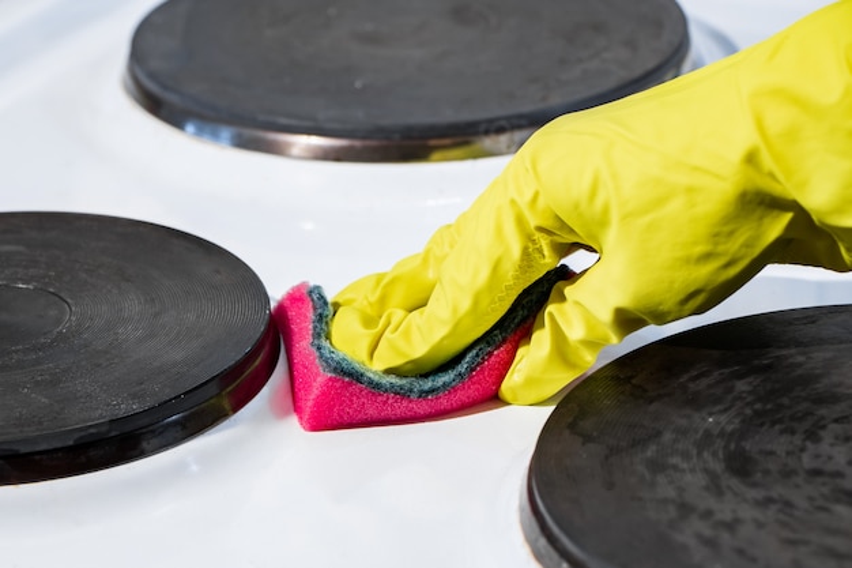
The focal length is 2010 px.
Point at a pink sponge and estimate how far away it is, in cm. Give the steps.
Pixel: (387, 391)
Opposite edges: (291, 377), (515, 350)
Apparent size = sqrt((515 - 291)^2 + (377 - 350)^2) = 226 px
Real size ≈ 6.8 cm
Depth = focal length * real size / apparent size = 2010 * 6.8 / 226 = 60.5 cm
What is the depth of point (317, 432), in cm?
60.9
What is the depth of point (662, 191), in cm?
56.0
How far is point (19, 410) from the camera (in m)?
0.58
